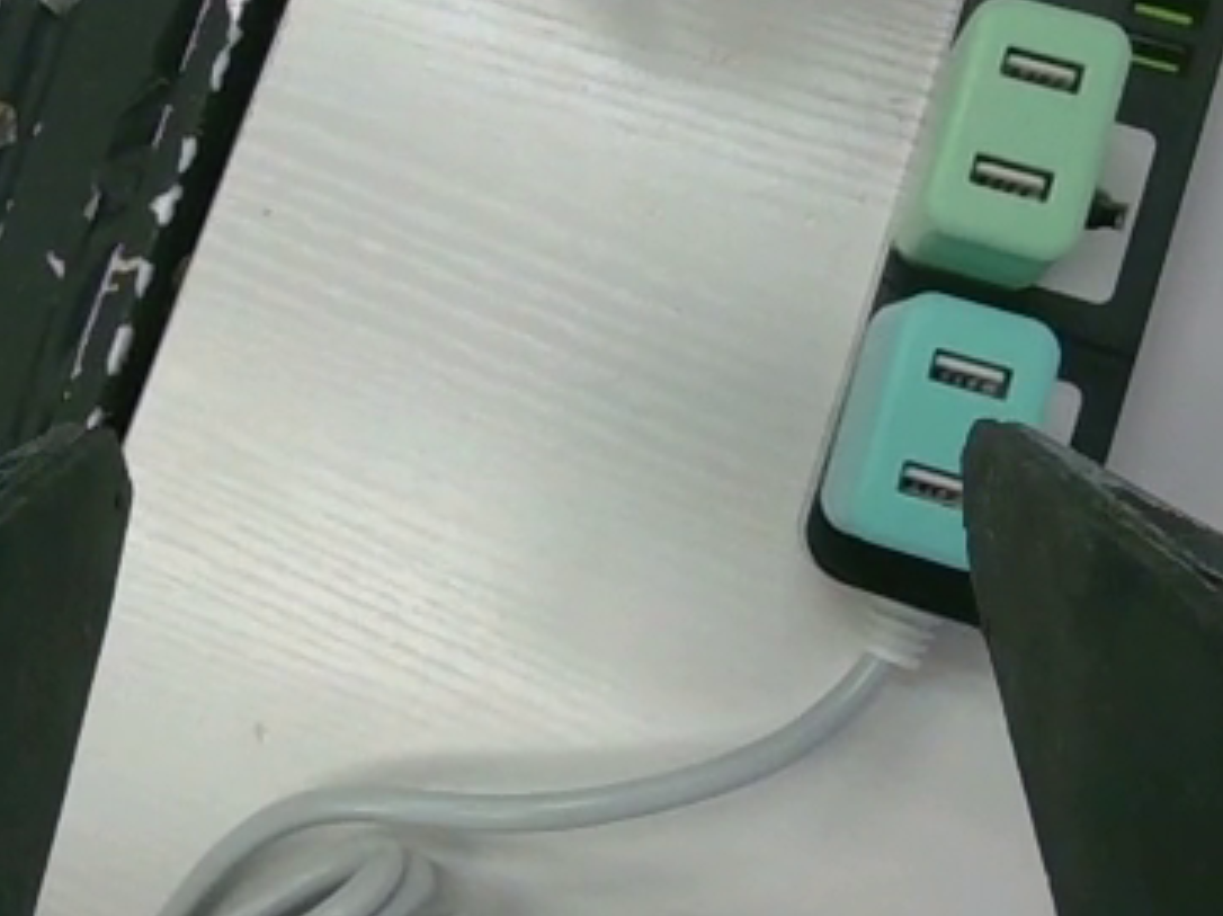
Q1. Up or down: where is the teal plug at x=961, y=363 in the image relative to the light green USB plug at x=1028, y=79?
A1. Down

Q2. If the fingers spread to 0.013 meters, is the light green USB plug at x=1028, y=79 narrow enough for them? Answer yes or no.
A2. No

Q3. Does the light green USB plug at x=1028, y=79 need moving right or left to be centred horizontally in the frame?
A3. Left

